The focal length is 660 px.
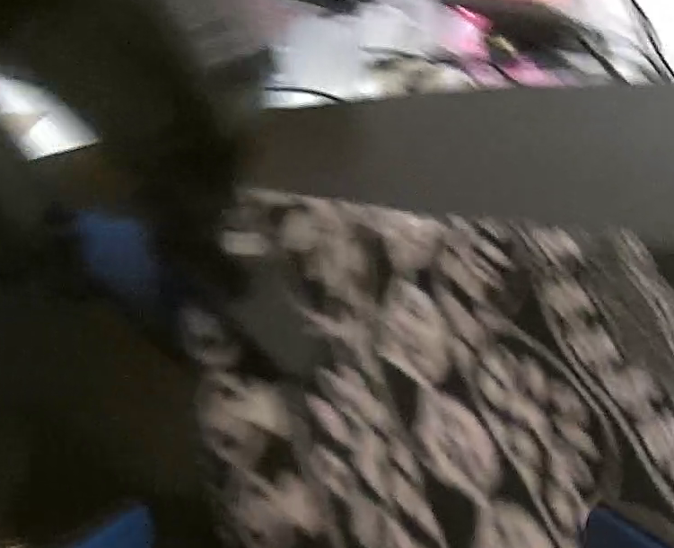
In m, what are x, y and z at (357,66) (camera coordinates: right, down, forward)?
(0.012, -0.133, 0.415)

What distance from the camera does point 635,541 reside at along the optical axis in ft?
0.311

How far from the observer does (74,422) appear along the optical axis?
0.188m

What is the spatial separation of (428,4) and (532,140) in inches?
8.13

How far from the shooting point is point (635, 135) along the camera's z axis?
36.7 cm

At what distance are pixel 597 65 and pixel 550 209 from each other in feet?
0.874

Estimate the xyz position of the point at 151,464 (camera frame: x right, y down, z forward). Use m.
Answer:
(-0.053, 0.053, 0.179)

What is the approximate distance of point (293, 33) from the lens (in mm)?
397

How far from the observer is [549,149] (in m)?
0.335

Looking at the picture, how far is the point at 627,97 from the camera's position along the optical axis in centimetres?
40.5

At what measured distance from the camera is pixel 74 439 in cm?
18.3

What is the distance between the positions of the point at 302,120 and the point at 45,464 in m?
0.206

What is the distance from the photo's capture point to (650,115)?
0.392 metres

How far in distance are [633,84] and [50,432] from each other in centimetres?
42.0

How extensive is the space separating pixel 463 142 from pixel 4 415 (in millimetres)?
243

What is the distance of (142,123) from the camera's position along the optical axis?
0.121m

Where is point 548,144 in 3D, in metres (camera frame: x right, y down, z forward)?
(0.112, -0.071, 0.339)
